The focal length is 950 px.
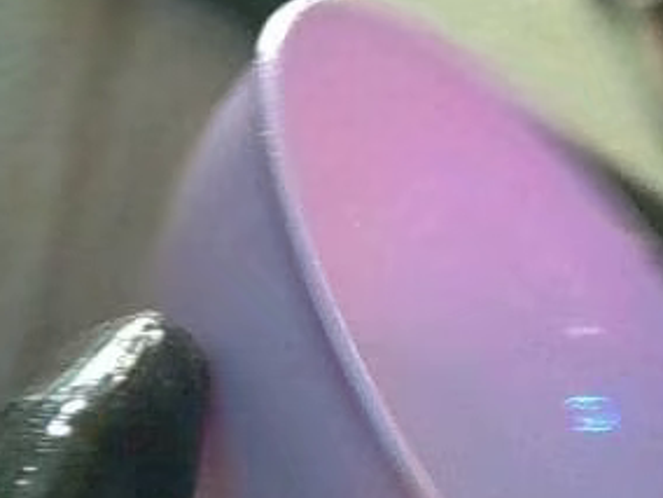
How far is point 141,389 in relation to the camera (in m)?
0.085

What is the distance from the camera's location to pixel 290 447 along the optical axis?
9.3 centimetres

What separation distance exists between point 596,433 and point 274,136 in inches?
4.21

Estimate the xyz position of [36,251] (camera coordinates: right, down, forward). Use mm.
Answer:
(-51, 0, 170)

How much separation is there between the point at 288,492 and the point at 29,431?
0.095 ft

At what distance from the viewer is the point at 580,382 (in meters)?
0.185

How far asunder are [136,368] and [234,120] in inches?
1.50

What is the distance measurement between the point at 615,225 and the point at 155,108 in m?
0.104

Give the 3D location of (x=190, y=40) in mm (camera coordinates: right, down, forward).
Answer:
(-34, -51, 239)

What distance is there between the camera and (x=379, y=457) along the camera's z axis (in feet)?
0.283

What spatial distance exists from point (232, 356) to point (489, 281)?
9.7cm

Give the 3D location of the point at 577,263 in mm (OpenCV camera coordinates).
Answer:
(52, 3, 195)

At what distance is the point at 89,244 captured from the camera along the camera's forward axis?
17.8 cm

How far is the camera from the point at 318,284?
9.3 cm

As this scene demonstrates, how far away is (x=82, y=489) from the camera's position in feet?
0.230

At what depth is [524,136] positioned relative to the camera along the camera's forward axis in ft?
0.632

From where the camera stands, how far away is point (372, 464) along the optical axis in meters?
0.086
